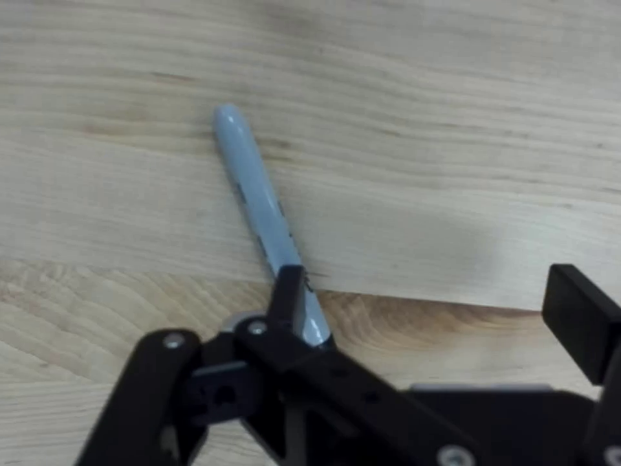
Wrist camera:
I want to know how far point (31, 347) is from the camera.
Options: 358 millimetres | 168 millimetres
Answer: 168 millimetres
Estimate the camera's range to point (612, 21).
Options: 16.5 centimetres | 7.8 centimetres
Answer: 16.5 centimetres
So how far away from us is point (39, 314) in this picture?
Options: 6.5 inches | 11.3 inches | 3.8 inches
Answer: 6.5 inches
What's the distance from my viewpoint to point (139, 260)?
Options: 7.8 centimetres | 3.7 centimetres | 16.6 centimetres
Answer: 16.6 centimetres
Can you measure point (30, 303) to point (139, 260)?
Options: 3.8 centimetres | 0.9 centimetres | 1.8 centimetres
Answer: 3.8 centimetres
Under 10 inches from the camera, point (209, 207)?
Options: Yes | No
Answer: Yes
